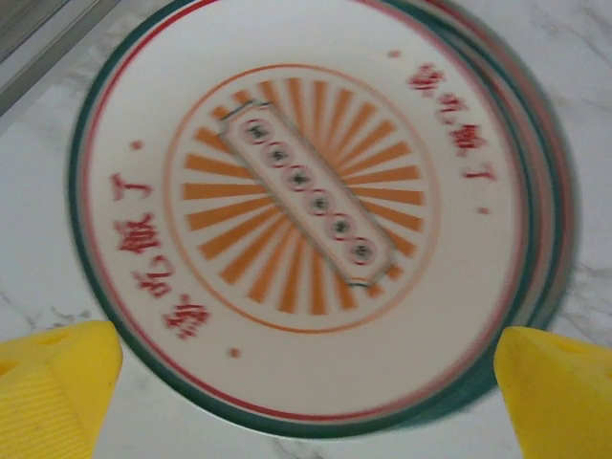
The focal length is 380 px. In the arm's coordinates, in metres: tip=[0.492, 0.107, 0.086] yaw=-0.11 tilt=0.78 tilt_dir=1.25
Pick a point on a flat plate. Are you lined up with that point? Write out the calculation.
Flat plate: at (301, 191)
Going straight down, the gripper lands at: (286, 337)
Gap right in the picture ≈ 0.005 m
Gap up in the picture ≈ 0.056 m
Picture right, in the arm's axes = (cos(yaw), sin(yaw)) = (cos(-0.11), sin(-0.11)) = (0.994, -0.110)
Picture up, in the arm's axes = (-sin(yaw), cos(yaw)) = (0.110, 0.994)
Move = gap right × picture right + gap up × picture up = 0.005 × (0.994, -0.110) + 0.056 × (0.110, 0.994) = (0.011, 0.055) m
New position = tip + move = (0.492, 0.107) + (0.011, 0.055) = (0.503, 0.162) m
Distance to move = √(0.011² + 0.055²) = 0.056 m
Lined up (within 0.02 m)? 0.056 ≥ 0.02, so no
